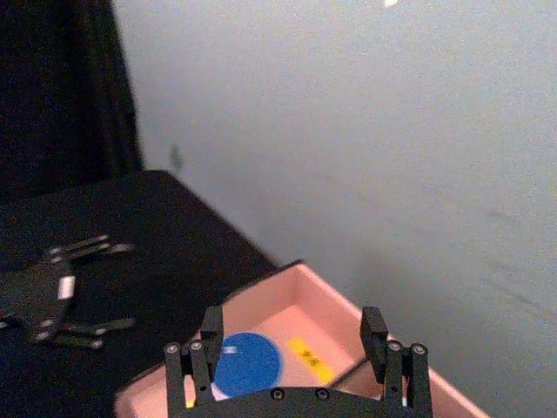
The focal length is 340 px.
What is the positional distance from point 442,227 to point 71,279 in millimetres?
335

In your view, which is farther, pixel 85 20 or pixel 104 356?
pixel 85 20

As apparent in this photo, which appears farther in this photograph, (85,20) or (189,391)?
(85,20)

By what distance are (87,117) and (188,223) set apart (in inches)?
16.13

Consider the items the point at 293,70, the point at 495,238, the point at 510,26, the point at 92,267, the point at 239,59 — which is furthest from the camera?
the point at 92,267

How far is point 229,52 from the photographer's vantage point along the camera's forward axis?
0.471 metres

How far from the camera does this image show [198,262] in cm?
54.0

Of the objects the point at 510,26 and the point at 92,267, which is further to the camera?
the point at 92,267

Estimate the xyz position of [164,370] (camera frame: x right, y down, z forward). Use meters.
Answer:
(-0.093, 0.133, 0.281)

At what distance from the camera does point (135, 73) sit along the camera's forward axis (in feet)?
2.559

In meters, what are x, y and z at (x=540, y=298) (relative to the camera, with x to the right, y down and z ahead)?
(0.200, 0.068, 0.258)

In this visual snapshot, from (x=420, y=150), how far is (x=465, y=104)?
0.052 metres

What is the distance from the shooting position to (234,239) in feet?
1.951

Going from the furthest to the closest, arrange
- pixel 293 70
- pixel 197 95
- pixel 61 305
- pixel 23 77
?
1. pixel 23 77
2. pixel 197 95
3. pixel 293 70
4. pixel 61 305

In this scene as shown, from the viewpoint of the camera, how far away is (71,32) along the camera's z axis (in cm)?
71.6

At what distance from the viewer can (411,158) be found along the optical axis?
306 mm

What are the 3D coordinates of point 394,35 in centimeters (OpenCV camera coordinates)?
(9.8, -14.4, 28.1)

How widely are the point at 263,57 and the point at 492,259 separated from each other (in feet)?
1.079

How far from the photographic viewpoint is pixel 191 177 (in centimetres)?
72.3

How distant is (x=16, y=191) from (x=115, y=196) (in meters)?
0.253

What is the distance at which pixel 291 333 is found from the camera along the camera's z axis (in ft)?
1.082

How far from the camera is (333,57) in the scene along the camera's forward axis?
33.6 centimetres

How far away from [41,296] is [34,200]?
482mm
